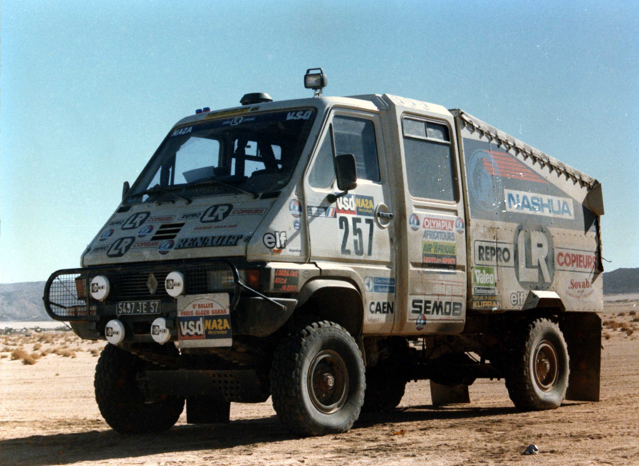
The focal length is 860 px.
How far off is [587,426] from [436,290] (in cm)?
193

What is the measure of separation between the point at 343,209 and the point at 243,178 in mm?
954

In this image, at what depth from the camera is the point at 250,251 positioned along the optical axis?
699 centimetres

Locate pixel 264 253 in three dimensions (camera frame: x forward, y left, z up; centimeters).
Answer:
(704, 45, -17)

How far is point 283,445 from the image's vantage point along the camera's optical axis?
7.14 meters

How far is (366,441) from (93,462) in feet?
7.52

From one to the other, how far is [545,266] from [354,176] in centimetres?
375

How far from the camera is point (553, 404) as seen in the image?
33.7 feet

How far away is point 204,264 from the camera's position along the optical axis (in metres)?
6.97

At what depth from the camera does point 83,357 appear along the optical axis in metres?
30.5

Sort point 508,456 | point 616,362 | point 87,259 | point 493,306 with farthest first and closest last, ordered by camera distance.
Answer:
point 616,362 → point 493,306 → point 87,259 → point 508,456

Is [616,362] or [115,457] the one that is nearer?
[115,457]

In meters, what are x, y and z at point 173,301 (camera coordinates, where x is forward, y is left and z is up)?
(7.18, 1.22, -0.58)

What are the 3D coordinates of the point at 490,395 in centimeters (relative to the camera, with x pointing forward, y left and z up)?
(1308, -260, -248)

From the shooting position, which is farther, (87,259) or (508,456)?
(87,259)

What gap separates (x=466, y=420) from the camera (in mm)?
9094

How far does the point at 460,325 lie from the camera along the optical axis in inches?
360

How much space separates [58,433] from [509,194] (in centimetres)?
570

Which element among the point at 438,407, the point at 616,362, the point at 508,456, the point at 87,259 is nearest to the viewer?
the point at 508,456

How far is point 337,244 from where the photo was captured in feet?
25.3

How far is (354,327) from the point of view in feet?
26.3

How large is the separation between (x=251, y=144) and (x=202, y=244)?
1352 mm
